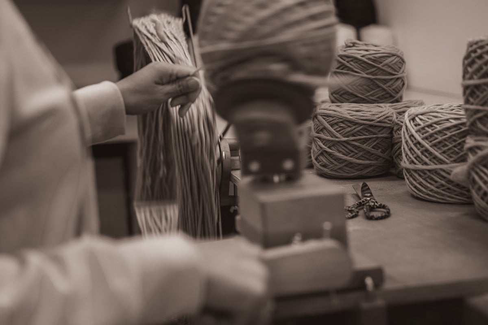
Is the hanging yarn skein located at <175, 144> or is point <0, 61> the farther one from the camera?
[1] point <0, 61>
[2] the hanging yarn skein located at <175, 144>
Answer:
2
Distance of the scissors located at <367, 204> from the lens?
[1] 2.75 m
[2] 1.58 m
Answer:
2
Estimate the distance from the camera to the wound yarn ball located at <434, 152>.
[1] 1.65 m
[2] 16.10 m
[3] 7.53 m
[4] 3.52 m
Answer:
1
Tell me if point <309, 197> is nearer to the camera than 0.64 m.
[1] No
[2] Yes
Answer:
1
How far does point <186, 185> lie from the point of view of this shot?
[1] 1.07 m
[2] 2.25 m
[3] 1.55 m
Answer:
3
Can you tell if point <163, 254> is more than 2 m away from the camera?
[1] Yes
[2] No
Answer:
2
